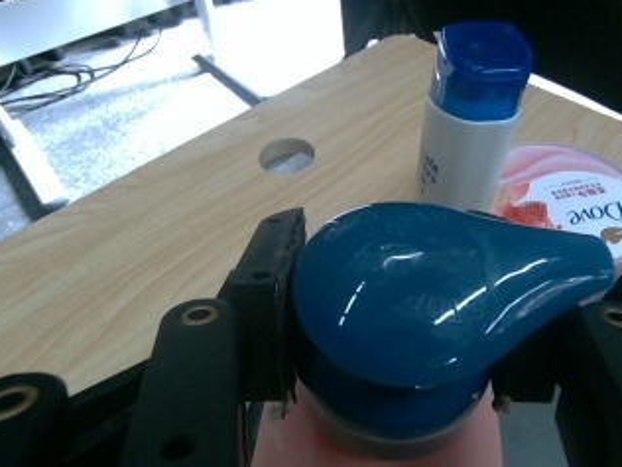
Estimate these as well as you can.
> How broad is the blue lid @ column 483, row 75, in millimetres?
34 millimetres or so.
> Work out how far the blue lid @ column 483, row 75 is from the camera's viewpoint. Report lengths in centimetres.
The depth is 15.0 centimetres.
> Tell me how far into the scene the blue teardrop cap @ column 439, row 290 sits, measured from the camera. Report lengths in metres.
0.070 metres or so.
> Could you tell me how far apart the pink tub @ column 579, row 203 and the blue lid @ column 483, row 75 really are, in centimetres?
I'd say 12.3 centimetres.
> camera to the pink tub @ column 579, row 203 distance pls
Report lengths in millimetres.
Roughly 234 millimetres from the viewpoint.
